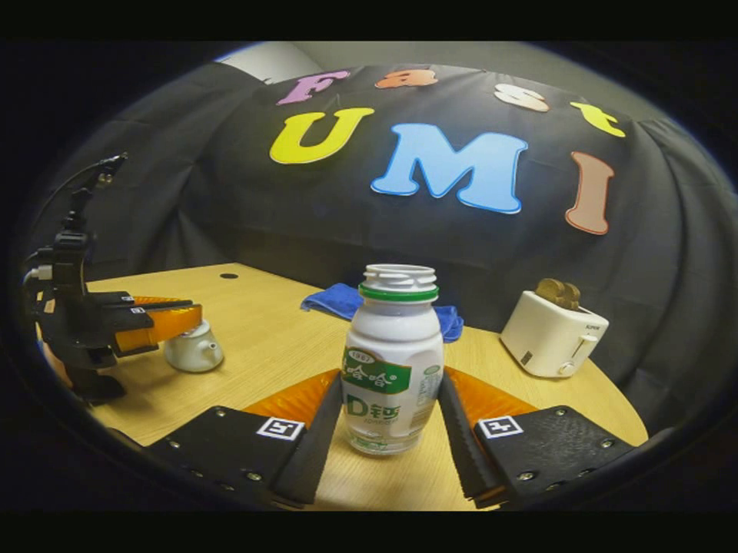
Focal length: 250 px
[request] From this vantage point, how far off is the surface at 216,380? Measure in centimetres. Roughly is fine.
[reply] approximately 21 centimetres
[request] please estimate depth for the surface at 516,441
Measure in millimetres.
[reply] approximately 54 millimetres
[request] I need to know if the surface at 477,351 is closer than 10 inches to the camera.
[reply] nope
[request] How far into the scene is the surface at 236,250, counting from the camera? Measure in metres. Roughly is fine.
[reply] approximately 0.83 metres
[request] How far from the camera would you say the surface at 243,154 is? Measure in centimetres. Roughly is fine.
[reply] approximately 76 centimetres
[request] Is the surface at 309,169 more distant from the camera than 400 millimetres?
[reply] yep
